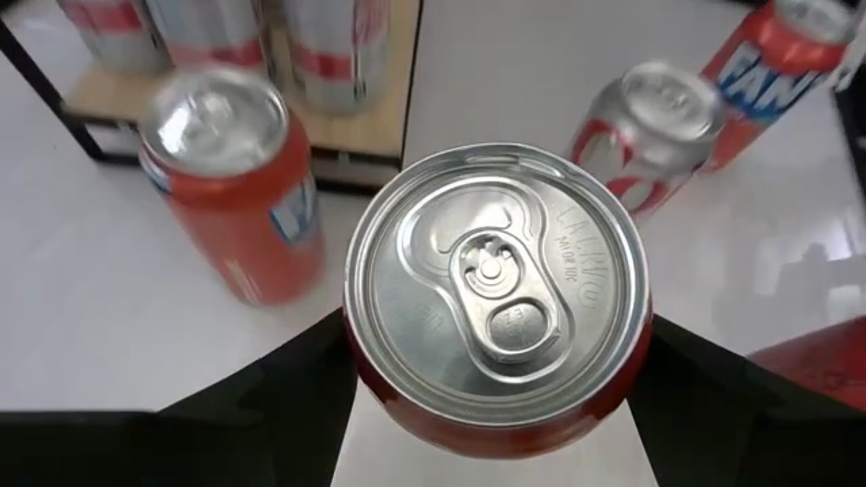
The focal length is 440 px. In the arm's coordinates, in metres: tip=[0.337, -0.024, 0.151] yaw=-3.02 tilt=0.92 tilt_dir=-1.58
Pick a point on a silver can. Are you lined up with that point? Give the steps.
Silver can: at (647, 134)
Spot straight below the gripper: (477, 324)
Offset right in the image ≈ 0.095 m
Offset up in the image ≈ 0.112 m
Image right, in the arm's axes = (cos(yaw), sin(yaw)) = (cos(-3.02), sin(-3.02)) = (-0.993, -0.121)
Image up, in the arm's axes = (-sin(yaw), cos(yaw)) = (0.121, -0.993)
Move = offset right * image right + offset up * image up = 0.095 * (-0.993, -0.121) + 0.112 * (0.121, -0.993) = (-0.081, -0.123) m
Goal = tip + move = (0.337, -0.024) + (-0.081, -0.123) = (0.256, -0.147) m
Distance to move = sqrt((-0.081)^2 + (-0.123)^2) = 0.147 m
Lined up (within 0.02 m)? 0.147 >= 0.02, so no
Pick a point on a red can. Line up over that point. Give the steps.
Red can: at (223, 137)
Spot straight below the gripper: (477, 324)
Offset right in the image ≈ -0.085 m
Offset up in the image ≈ 0.077 m
Image right, in the arm's axes = (cos(yaw), sin(yaw)) = (cos(-3.02), sin(-3.02)) = (-0.993, -0.121)
Image up, in the arm's axes = (-sin(yaw), cos(yaw)) = (0.121, -0.993)
Move = offset right * image right + offset up * image up = -0.085 * (-0.993, -0.121) + 0.077 * (0.121, -0.993) = (0.094, -0.066) m
Goal = tip + move = (0.337, -0.024) + (0.094, -0.066) = (0.431, -0.090) m
Distance to move = sqrt(0.094^2 + (-0.066)^2) = 0.115 m
Lined up before moving (within 0.02 m)? 0.115 >= 0.02, so no
